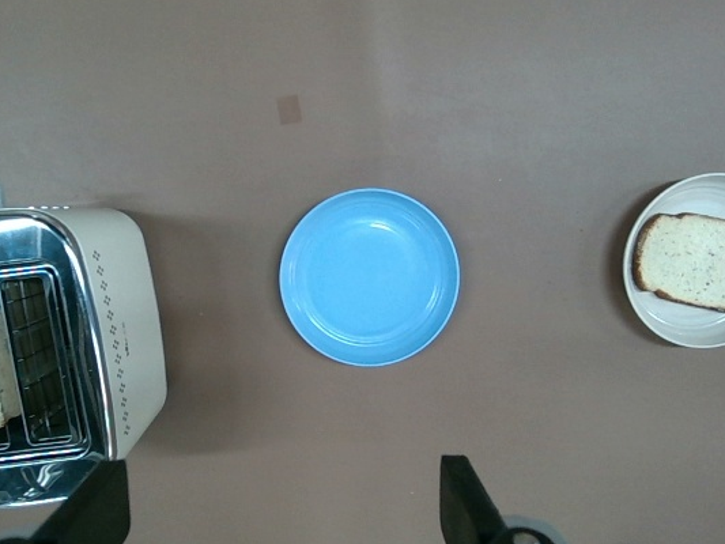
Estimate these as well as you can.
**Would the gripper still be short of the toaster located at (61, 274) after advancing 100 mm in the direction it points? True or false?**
true

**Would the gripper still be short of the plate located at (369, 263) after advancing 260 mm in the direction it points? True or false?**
true

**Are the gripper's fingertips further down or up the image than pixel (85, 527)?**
up

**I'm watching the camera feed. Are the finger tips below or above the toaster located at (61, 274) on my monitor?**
below

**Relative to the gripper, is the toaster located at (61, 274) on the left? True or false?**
true

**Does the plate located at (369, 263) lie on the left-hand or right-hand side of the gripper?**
right

